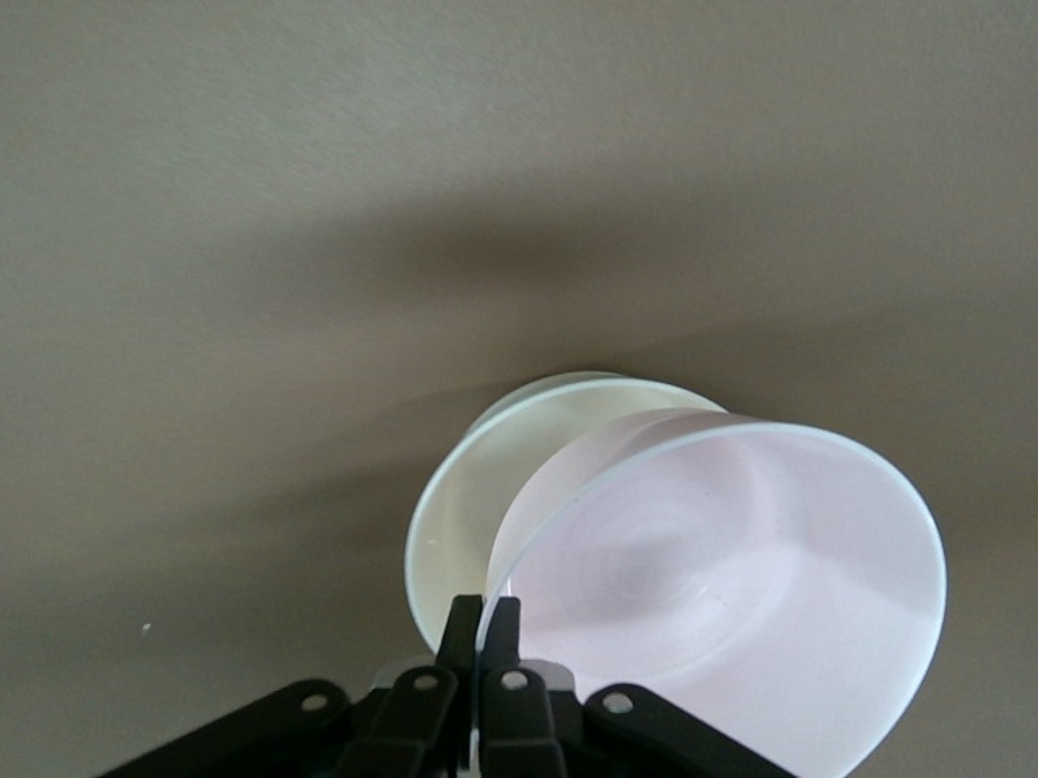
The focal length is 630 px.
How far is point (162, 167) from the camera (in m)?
0.185
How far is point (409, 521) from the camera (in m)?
0.236
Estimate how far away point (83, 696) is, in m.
0.244
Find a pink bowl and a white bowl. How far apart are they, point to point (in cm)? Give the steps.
Pink bowl: pixel (729, 576), depth: about 21.0 cm
White bowl: pixel (488, 485), depth: about 22.7 cm
Difference in the image plane: about 8.6 cm
Depth difference = 22.7 - 21.0 = 1.7 cm
Straight-line distance = sqrt(difference in the image plane^2 + depth difference^2) = sqrt(8.6^2 + 1.7^2) = 8.8 cm
